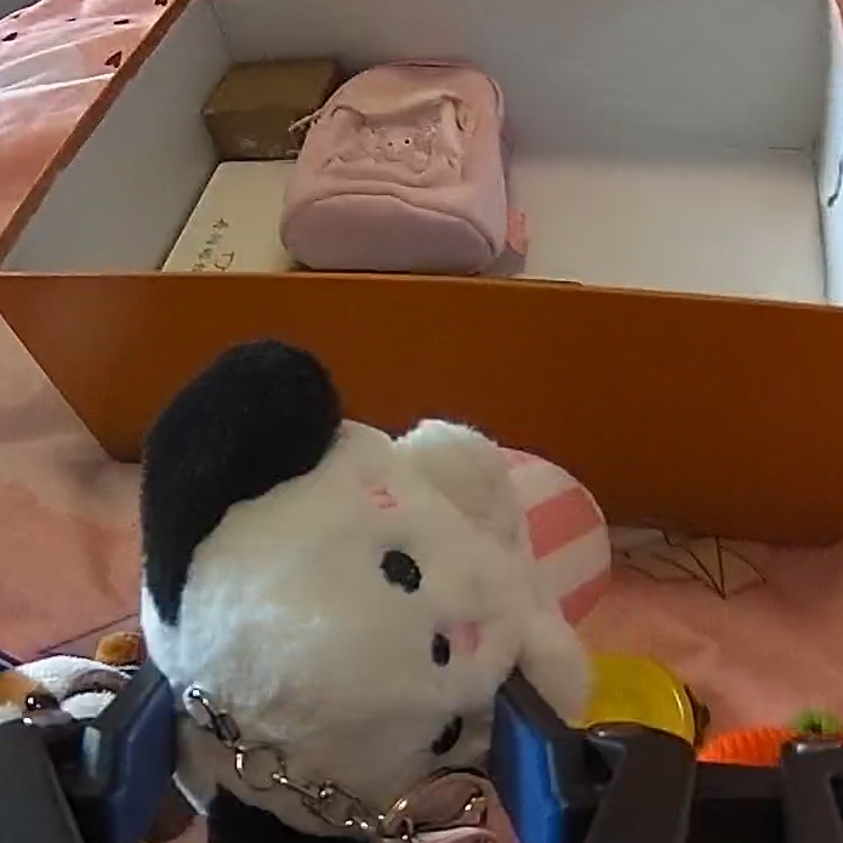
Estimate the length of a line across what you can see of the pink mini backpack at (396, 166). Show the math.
Real span ≈ 9.1 cm
Endpoints: (295, 163), (507, 171)
Apparent span = √((507 - 295)² + (171 - 163)²) = 212 px
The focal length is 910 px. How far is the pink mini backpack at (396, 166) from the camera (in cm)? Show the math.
Distance = focal length · real span / apparent span = 910 · 9.1 / 212 = 39.1 cm
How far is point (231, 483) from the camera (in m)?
0.124
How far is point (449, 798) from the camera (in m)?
0.120
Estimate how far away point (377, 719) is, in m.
0.114
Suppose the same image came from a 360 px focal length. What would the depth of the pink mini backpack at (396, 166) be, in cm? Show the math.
Distance = focal length · real span / apparent span = 360 · 9.1 / 212 = 15.5 cm
